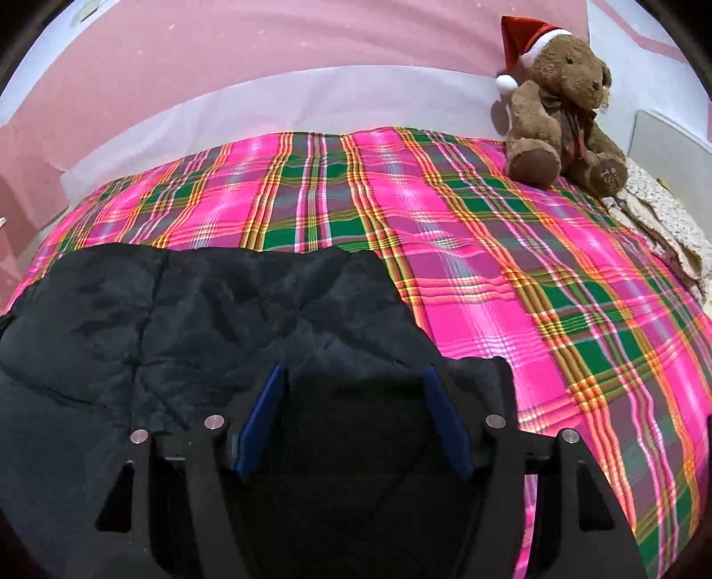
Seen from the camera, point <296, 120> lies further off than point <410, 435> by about 431 mm.
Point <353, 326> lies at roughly 144 mm from the camera.
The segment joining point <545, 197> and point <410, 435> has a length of 483 mm.
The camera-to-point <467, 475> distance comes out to 57 mm.
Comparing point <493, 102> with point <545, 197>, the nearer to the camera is point <545, 197>.
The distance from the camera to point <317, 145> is 501 mm.
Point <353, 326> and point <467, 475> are 97 mm apart.
